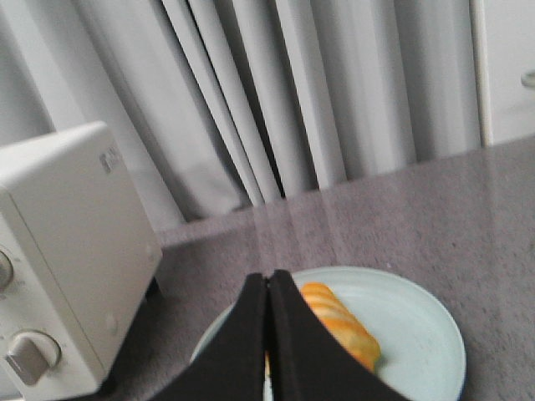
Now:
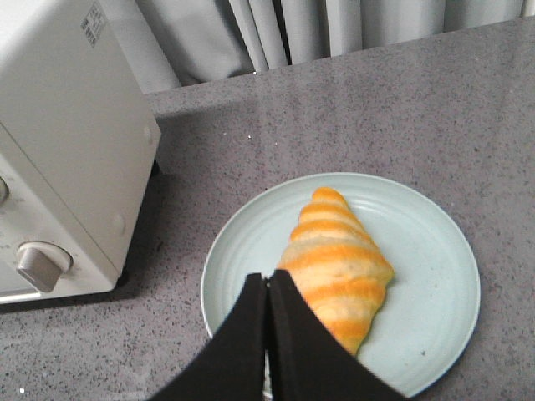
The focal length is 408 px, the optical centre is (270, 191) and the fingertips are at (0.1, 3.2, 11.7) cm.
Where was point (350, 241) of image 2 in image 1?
[331, 316]
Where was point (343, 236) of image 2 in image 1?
[326, 312]
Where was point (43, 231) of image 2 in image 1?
[38, 320]
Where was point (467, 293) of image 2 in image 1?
[456, 365]
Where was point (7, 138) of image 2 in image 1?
[21, 223]
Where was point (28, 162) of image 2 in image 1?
[35, 246]
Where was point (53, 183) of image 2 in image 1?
[54, 270]
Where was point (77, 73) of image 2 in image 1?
[90, 190]
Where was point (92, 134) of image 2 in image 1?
[96, 239]
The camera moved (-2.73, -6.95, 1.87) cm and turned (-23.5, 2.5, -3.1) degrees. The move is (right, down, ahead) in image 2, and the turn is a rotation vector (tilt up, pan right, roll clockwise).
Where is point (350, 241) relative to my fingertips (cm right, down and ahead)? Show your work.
Same point in image 1: (331, 316)
Lens distortion: small
Corrected for the turn = (331, 316) rotated by (23.5, -2.5, 3.1) degrees = (309, 147)
Parallax in y = 147 - 241 = -94 px
Pixels from centre = 147 - 191 = -44 px
Depth = (focal length * move down - pixels from centre * move ahead) / parallax = (408 * (-6.95) - (-44) * 1.87) / (-94) = (-2835.6 - (-82.28)) / (-94) = -2753.32 / (-94) = 29.3 cm
Right of the camera = (x - centre x) * depth / focal length = (350 - 270) * 29.3 / 408 = 5.7 cm
Down from the camera = (y - centre y) * depth / focal length = (241 - 191) * 29.3 / 408 = 3.6 cm
From the fingertips = (right, down, depth) - fingertips = (5.7, 3.6, 29.3) - (0.1, 3.2, 11.7) = (5.6, 0.4, 17.6) cm
Between the fingers? no
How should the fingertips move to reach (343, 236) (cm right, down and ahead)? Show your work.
Same point in image 1: (326, 312)
Lens distortion: small
Corrected for the turn = (326, 312) rotated by (23.5, -2.5, 3.1) degrees = (304, 143)
Parallax in y = 143 - 236 = -93 px
Pixels from centre = 143 - 191 = -48 px
Depth = (focal length * move down - pixels from centre * move ahead) / parallax = (408 * (-6.95) - (-48) * 1.87) / (-93) = (-2835.6 - (-89.76)) / (-93) = -2745.84 / (-93) = 29.5 cm
Right of the camera = (x - centre x) * depth / focal length = (343 - 270) * 29.5 / 408 = 5.3 cm
Down from the camera = (y - centre y) * depth / focal length = (236 - 191) * 29.5 / 408 = 3.3 cm
From the fingertips = (right, down, depth) - fingertips = (5.3, 3.3, 29.5) - (0.1, 3.2, 11.7) = (5.2, 0.1, 17.8) cm
Between the fingers? no
